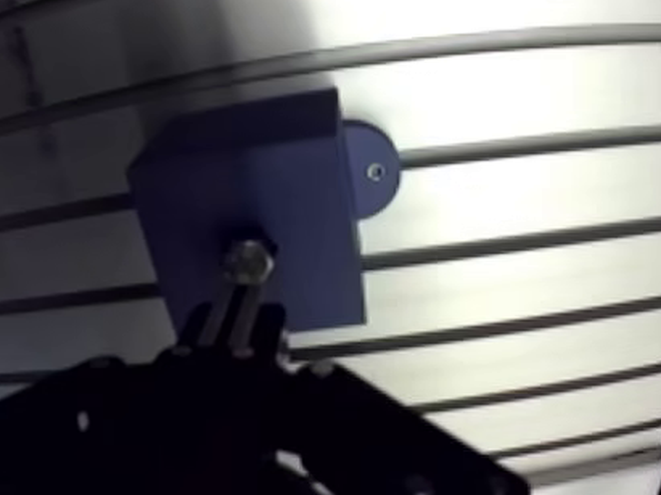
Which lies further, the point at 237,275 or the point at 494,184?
the point at 494,184

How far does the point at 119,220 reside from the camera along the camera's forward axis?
29.0 centimetres

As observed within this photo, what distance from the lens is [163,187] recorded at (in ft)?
0.681

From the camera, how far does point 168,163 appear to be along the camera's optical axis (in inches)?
8.13

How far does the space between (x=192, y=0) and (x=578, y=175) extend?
7.61 inches

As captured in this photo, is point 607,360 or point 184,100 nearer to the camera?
point 184,100

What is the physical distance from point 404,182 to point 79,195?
6.14 inches

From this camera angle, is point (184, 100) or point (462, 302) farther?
point (462, 302)

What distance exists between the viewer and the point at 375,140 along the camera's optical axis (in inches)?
10.23

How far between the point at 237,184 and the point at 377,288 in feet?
0.394

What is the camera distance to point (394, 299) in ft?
1.013

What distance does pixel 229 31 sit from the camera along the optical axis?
0.812ft

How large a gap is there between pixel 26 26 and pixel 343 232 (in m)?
0.175

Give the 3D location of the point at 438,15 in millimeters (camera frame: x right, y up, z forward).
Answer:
(45, 98, 244)

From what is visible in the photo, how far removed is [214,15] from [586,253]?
8.36 inches

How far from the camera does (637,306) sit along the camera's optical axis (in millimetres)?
316

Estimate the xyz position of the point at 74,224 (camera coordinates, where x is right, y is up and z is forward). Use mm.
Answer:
(-128, 12, 291)

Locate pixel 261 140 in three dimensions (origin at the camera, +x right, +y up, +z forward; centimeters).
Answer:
(-2.4, 3.7, 20.9)

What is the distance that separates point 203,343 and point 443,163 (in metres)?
0.168

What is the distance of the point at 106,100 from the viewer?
10.55 inches

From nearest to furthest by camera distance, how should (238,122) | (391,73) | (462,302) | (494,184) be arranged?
(238,122) → (391,73) → (494,184) → (462,302)

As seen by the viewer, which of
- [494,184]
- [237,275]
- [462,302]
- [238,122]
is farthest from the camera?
[462,302]

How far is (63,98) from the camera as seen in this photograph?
260 mm
